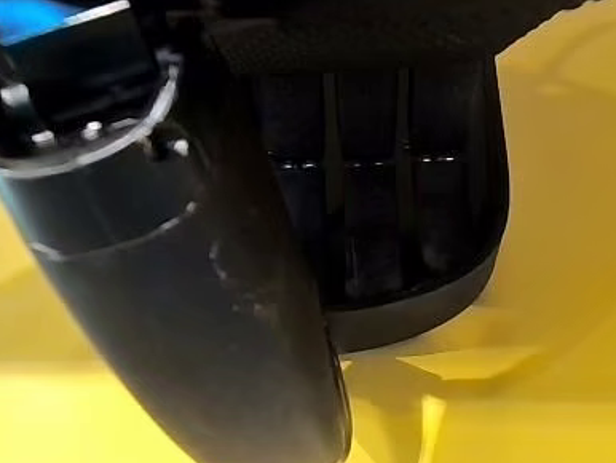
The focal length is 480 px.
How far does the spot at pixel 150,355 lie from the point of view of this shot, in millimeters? 71
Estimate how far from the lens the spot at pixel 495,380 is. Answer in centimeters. 12.6
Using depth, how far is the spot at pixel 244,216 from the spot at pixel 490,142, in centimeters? 5.3
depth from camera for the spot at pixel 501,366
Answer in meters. 0.128
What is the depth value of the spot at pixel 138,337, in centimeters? 6.8
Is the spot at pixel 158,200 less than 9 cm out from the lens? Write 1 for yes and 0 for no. 1
